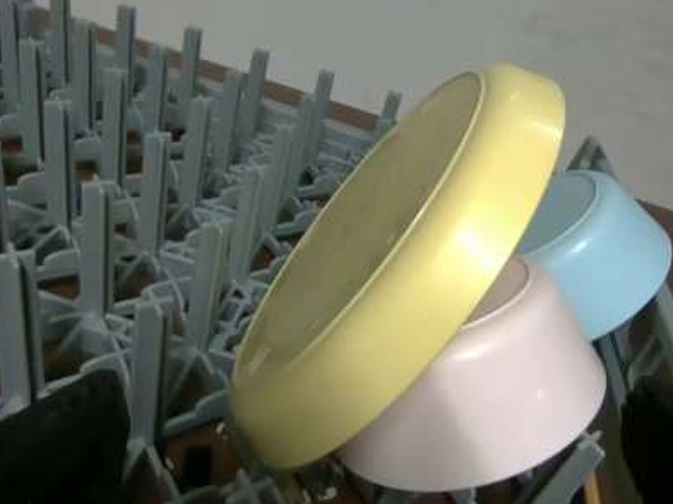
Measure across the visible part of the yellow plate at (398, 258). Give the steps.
True span ~ 14.9 cm
Edges: (255, 450), (536, 75)
Span in the image = sqrt((536 - 255)**2 + (450 - 75)**2) = 469 px
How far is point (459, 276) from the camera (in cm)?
14.2
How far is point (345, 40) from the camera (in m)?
0.58
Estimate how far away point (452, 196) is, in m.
0.15
